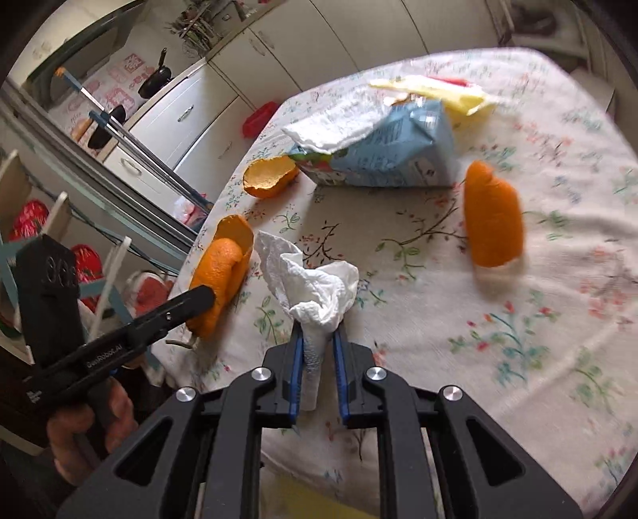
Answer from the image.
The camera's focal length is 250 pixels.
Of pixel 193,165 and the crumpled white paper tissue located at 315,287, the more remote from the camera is pixel 193,165.
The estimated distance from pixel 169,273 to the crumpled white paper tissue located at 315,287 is 0.530 metres.
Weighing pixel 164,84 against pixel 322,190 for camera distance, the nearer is pixel 322,190.
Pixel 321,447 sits 0.104 metres from the camera.
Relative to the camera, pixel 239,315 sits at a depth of 0.187 metres.
